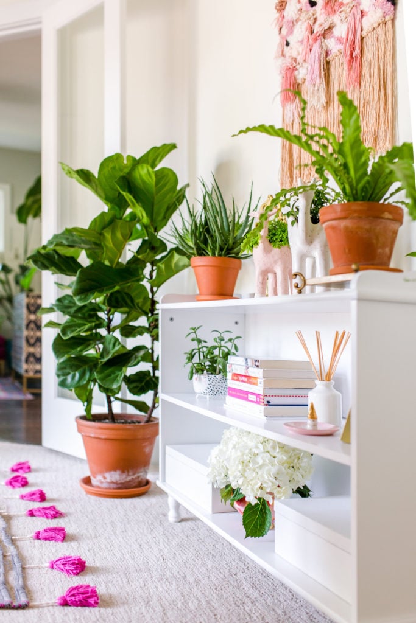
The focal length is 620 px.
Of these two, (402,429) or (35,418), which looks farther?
(35,418)

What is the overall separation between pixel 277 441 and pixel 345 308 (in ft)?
1.33

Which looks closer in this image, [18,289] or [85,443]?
[85,443]

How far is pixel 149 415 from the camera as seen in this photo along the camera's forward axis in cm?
251

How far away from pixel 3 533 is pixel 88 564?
367 mm

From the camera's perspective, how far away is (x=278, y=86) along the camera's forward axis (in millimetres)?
2195

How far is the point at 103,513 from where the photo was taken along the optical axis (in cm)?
219

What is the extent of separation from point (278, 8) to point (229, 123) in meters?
0.58

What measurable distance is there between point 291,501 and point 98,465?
3.77ft

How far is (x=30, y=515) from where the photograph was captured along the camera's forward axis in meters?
2.12

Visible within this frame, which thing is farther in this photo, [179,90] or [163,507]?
[179,90]

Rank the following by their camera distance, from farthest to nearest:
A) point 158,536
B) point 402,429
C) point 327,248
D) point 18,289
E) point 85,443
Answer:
point 18,289 → point 85,443 → point 158,536 → point 327,248 → point 402,429

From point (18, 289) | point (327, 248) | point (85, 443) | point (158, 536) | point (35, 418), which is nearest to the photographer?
point (327, 248)

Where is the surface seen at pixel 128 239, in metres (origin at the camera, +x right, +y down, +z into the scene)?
(-0.30, -0.28, 2.38)

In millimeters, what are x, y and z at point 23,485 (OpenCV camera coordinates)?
(-741, 700, 2504)

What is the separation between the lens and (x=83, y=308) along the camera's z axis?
7.91 feet

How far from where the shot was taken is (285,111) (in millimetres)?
2049

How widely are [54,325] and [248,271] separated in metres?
0.83

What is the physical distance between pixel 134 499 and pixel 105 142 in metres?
1.64

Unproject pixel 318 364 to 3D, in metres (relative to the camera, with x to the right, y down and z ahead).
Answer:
(0.33, 0.16, 1.90)

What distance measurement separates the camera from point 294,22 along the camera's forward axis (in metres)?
2.00

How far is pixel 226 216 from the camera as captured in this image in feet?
7.02

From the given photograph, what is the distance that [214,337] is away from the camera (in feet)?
7.39
